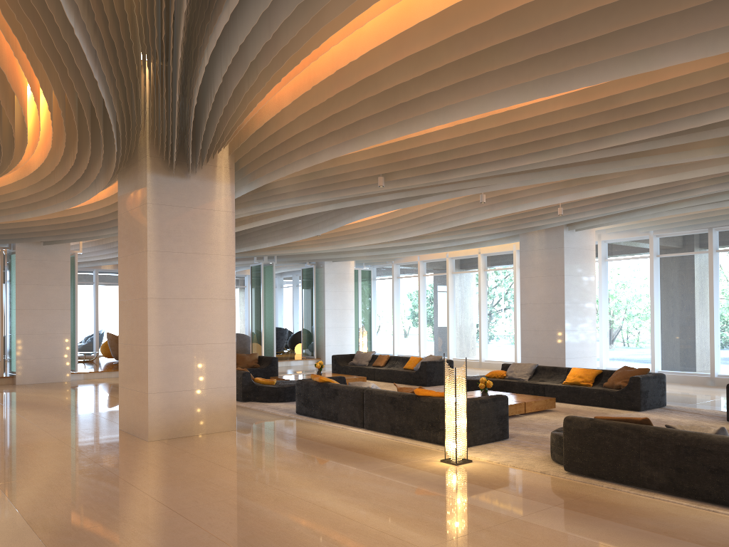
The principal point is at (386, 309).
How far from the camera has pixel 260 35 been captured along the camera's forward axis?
16.0 feet

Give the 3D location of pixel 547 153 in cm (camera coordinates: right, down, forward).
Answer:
(197, -191, 773)

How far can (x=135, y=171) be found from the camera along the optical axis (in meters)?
8.64

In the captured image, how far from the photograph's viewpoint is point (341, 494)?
5708mm

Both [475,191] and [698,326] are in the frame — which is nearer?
[475,191]

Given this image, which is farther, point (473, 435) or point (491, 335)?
point (491, 335)

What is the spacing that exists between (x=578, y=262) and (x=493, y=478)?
30.6 ft

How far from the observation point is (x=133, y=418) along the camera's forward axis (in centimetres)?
872

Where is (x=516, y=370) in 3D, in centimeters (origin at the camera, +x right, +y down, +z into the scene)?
(262, 122, 1269)

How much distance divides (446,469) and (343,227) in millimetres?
10525

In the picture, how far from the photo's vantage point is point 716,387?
13.8 m

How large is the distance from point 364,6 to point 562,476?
4.60 meters

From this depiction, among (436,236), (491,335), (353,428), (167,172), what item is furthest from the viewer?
(491,335)

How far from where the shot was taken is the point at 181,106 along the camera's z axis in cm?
718

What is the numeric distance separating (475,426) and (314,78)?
4363 mm

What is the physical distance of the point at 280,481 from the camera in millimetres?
6173

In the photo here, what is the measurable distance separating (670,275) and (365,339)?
816 centimetres

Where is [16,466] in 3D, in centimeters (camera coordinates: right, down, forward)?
(-407, 172, 695)

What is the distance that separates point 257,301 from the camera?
20.7 meters

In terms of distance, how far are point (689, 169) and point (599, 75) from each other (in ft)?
14.2

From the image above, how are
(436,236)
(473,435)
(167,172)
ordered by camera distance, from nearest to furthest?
1. (473,435)
2. (167,172)
3. (436,236)

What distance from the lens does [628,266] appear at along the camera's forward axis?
621 inches

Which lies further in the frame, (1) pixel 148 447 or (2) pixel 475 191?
(2) pixel 475 191
